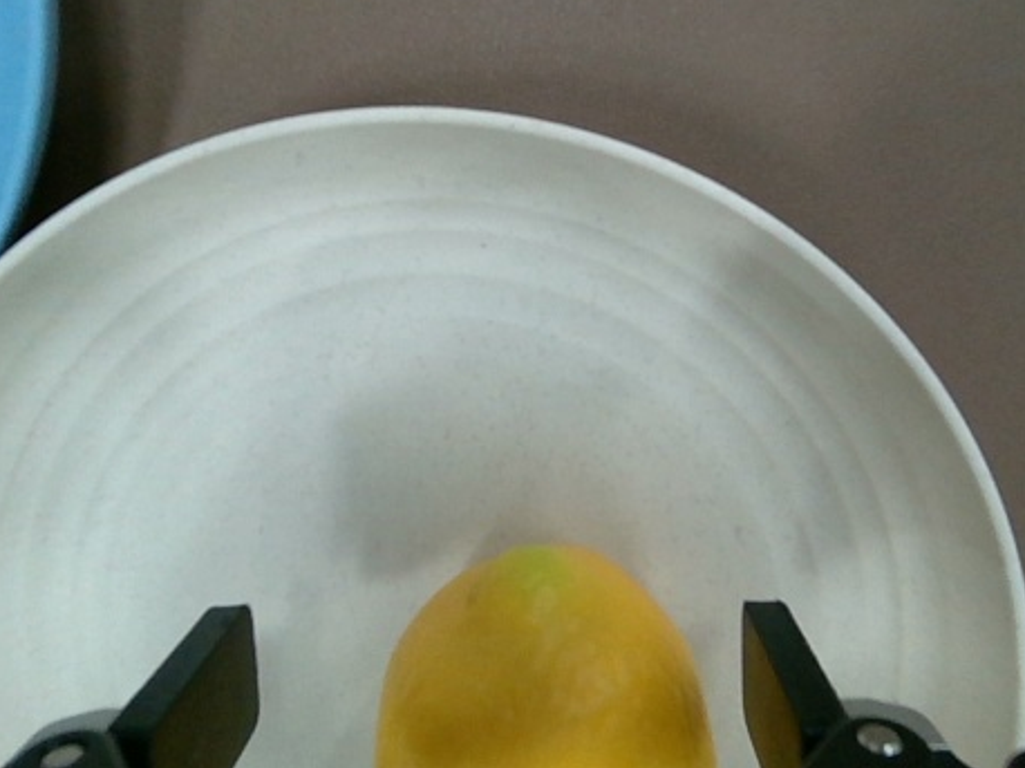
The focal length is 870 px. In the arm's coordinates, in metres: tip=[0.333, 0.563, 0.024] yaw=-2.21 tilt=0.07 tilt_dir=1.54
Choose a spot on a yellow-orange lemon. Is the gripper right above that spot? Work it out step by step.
Yellow-orange lemon: at (551, 715)
Going straight down, the gripper lands at: (499, 621)
Gap right in the picture: about 0.012 m
Gap up in the picture: about -0.002 m
Picture right, in the arm's axes = (cos(yaw), sin(yaw)) = (cos(-2.21), sin(-2.21)) = (-0.597, -0.803)
Picture up, in the arm's axes = (-sin(yaw), cos(yaw)) = (0.803, -0.597)
Move = gap right * picture right + gap up * picture up = 0.012 * (-0.597, -0.803) + (-0.002) * (0.803, -0.597) = (-0.009, -0.008) m
Target = tip + move = (0.333, 0.563) + (-0.009, -0.008) = (0.324, 0.555) m
Length of the move = sqrt((-0.009)^2 + (-0.008)^2) = 0.012 m
Lined up (within 0.02 m)? 0.012 < 0.02, so yes
